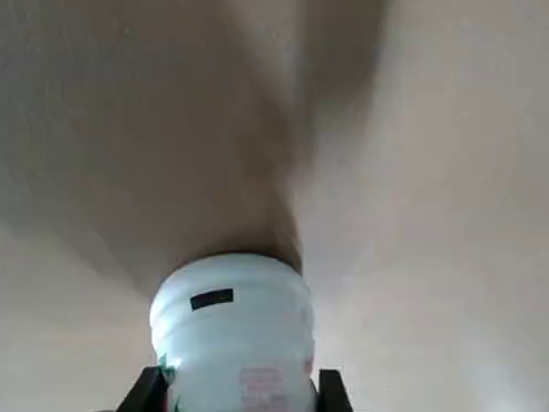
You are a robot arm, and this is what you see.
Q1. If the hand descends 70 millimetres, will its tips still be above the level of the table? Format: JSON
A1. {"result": false}

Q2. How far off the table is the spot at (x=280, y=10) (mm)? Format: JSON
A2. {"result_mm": 0}

